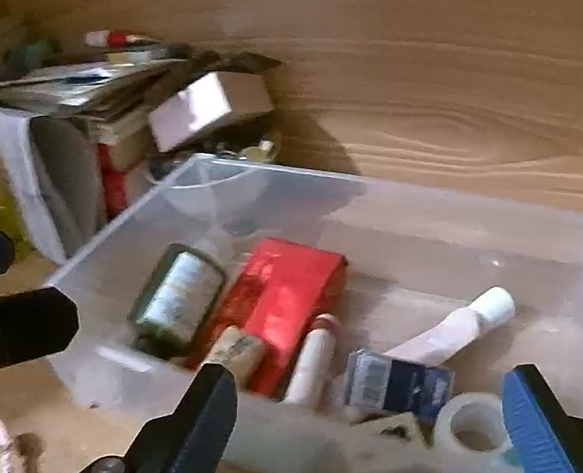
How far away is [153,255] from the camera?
11.32 inches

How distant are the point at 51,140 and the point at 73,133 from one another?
0.067 ft

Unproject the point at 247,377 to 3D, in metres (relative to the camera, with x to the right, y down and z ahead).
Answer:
(-0.024, 0.072, 0.240)

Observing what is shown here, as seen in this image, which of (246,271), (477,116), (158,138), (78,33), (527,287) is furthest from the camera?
(78,33)

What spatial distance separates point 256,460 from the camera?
0.644 feet

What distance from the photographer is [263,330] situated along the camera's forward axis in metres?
0.261

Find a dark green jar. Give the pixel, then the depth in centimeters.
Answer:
(176, 301), 24.8 centimeters

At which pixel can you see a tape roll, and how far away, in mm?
(476, 422), 191 mm

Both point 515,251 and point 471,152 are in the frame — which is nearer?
point 515,251

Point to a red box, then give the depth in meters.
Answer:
(281, 301), 0.271 meters

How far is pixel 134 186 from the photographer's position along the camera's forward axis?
0.378 m

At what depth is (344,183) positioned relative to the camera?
0.902 ft

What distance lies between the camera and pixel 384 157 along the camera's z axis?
38.0 centimetres

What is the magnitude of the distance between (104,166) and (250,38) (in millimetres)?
157

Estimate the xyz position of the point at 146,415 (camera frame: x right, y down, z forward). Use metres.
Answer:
(-0.076, 0.089, 0.225)

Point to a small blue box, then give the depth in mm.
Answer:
(394, 387), 213 mm

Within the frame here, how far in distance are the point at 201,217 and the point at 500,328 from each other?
0.684ft

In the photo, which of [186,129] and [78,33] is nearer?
[186,129]

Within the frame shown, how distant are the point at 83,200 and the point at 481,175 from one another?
316 millimetres

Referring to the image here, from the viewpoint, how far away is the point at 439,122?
343mm

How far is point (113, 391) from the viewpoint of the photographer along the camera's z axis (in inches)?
8.64
